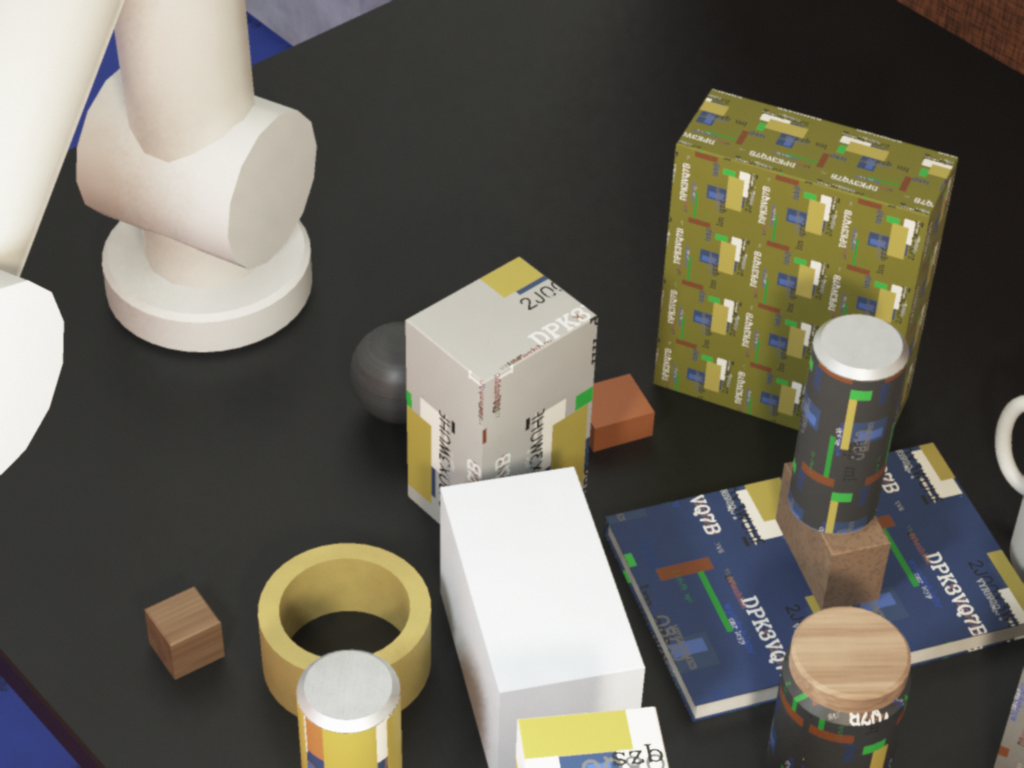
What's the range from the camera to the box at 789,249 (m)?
1.34 m
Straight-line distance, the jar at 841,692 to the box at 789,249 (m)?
0.33 m
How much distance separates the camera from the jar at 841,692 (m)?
1.12 m
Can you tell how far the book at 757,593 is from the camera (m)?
1.31 m
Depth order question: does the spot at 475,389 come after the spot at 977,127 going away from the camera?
Nope
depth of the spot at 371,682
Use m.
1.11 m
